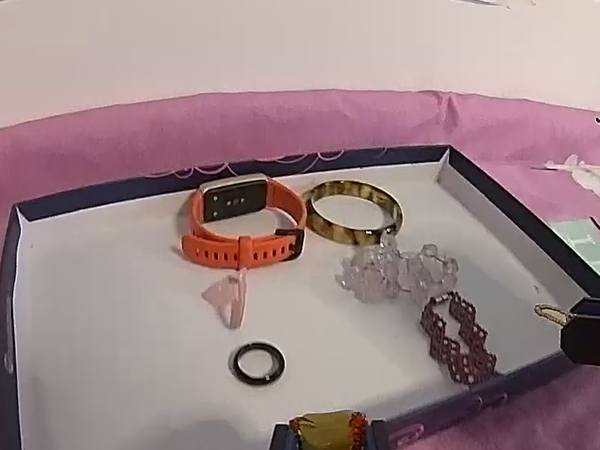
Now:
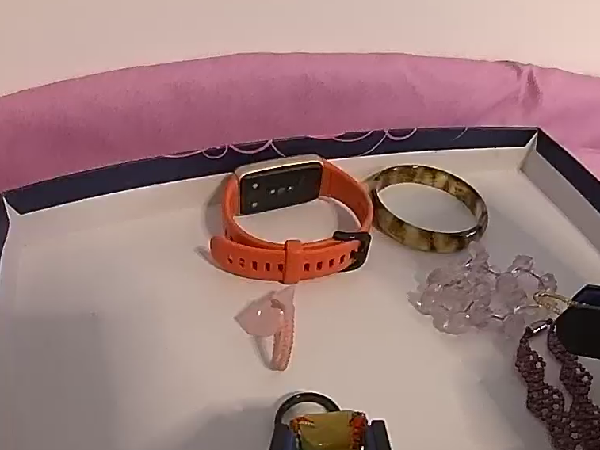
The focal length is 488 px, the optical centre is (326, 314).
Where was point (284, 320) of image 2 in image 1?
[239, 292]
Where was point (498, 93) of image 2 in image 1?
[420, 117]
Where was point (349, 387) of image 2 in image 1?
[290, 340]
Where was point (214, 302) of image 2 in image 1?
[185, 284]
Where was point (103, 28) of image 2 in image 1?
[90, 71]
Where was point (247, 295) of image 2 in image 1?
[211, 278]
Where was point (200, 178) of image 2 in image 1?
[171, 194]
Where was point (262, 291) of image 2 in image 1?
[222, 275]
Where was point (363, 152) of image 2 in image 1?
[300, 171]
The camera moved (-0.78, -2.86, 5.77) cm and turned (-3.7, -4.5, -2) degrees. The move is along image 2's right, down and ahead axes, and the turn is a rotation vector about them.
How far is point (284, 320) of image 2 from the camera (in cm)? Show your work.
Same point in image 1: (239, 292)
Lens distortion: small
Corrected for the turn = (239, 292) rotated by (3.7, 4.5, 2) degrees = (279, 258)
Shift in y = 258 - 320 = -62 px
Pixels from centre = 258 - 314 = -56 px
Depth = (focal length * move down - pixels from centre * move ahead) / shift = (488 * (-2.86) - (-56) * 5.77) / (-62) = (-1395.68 - (-323.12)) / (-62) = -1072.56 / (-62) = 17.3 cm
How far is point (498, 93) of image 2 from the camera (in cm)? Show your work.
Same point in image 1: (420, 117)
Lens distortion: too large to triangulate
Depth by eye: about 31.9 cm
